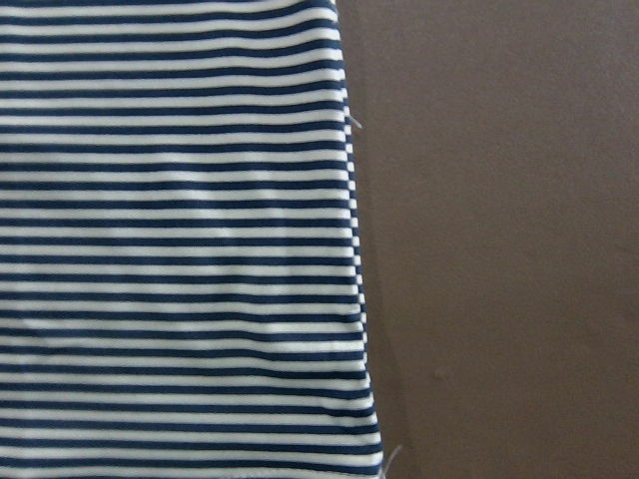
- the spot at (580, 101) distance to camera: 15.7 cm
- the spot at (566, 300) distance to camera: 15.6 cm
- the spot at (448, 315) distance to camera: 15.6 cm
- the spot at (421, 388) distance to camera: 15.5 cm
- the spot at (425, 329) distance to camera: 15.5 cm
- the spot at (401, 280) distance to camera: 15.6 cm
